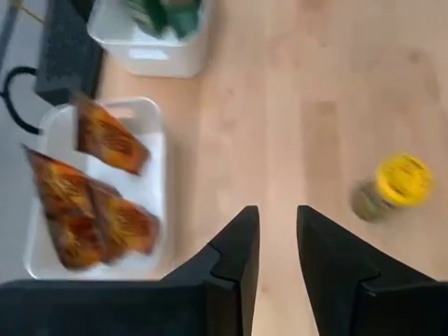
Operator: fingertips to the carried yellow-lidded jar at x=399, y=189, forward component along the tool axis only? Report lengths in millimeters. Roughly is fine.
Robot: 150 mm
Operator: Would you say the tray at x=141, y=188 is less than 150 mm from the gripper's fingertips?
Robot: no
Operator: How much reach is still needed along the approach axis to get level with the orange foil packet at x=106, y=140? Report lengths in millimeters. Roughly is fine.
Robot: 234 mm
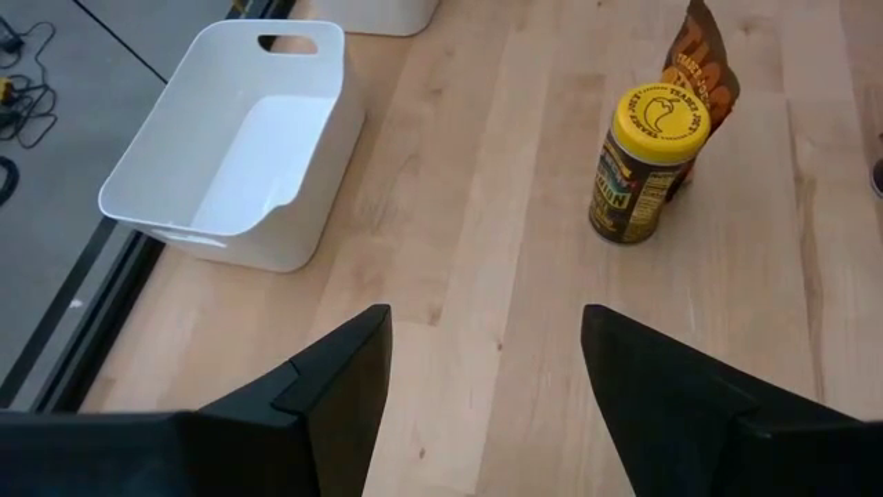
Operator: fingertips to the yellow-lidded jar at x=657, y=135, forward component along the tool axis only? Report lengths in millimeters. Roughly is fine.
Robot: 141 mm
